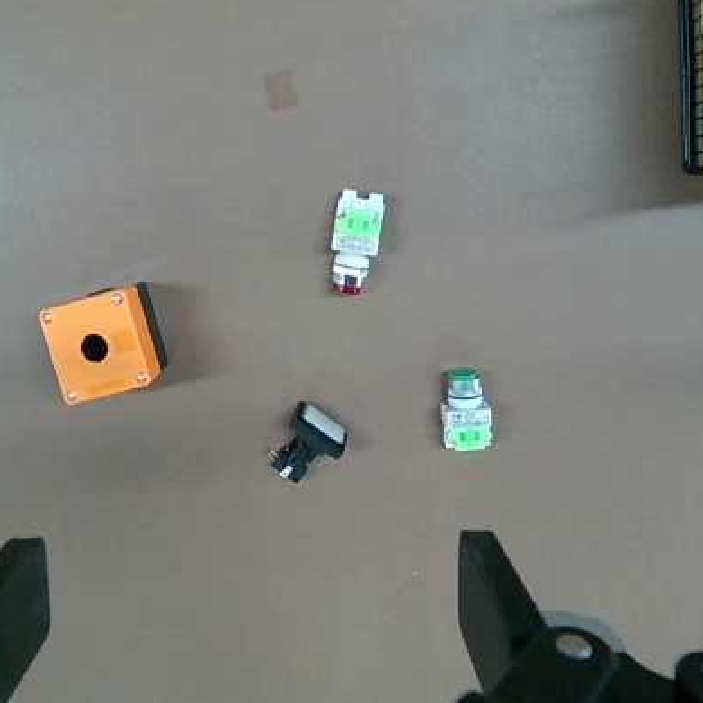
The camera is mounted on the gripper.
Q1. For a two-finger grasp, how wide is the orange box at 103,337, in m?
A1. About 0.084 metres across.

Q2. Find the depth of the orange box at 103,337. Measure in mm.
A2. It's roughly 535 millimetres from the lens.

